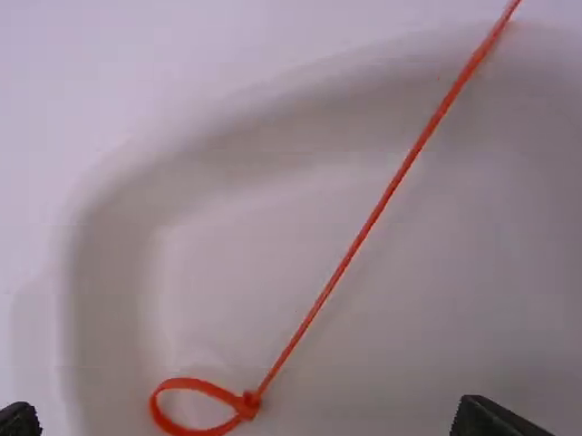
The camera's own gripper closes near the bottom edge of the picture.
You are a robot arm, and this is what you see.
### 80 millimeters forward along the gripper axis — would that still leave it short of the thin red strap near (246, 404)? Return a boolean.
false

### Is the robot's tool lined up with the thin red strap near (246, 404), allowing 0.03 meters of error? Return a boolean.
false

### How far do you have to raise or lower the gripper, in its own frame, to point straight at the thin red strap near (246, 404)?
down: 51 millimeters

